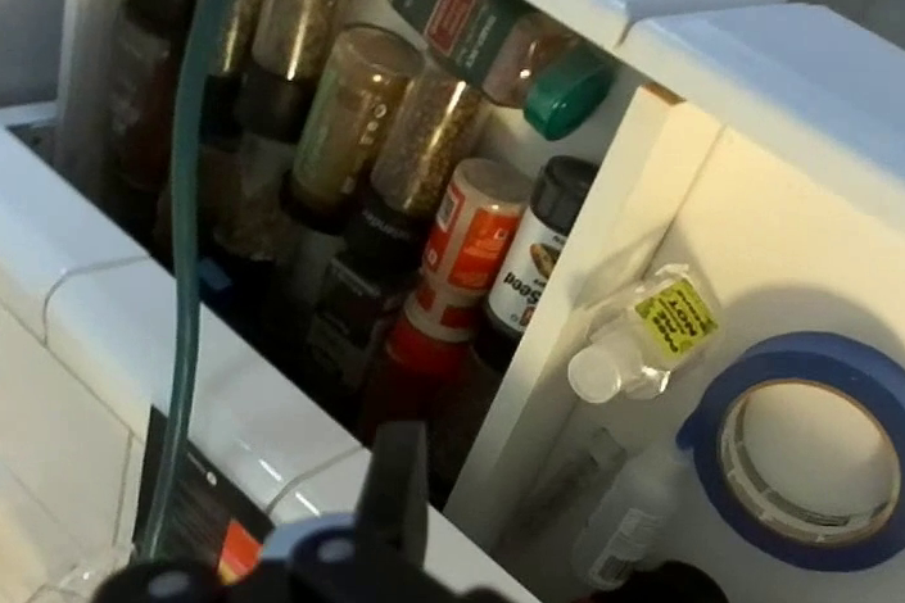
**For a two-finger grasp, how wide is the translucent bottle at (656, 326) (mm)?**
Looks like 45 mm.

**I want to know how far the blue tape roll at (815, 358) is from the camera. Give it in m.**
Depth: 0.396 m.

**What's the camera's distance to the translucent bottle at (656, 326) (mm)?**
Approximately 400 mm.

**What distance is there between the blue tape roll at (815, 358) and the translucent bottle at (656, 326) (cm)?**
6.8 cm or so.

